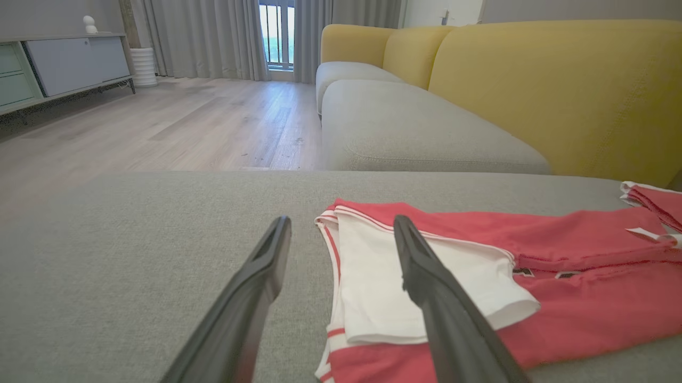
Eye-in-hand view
(1) From where the camera sits, does the spot at pixel (316, 363) lie nearer than the spot at pixel (481, 102)? (Y/N)
Solution: Y
(2) Please report the distance between the lens and the spot at pixel (482, 346).
Solution: approx. 5.6 cm
(3) Which is closer to the camera if you compare the spot at pixel (107, 77) and the spot at pixel (413, 347)?
Solution: the spot at pixel (413, 347)
(4) Can you tell how far the spot at pixel (534, 327) is from the camera?
Solution: approx. 16.7 cm
(5) What is the depth value of the spot at pixel (142, 128)?
Solution: approx. 157.5 cm
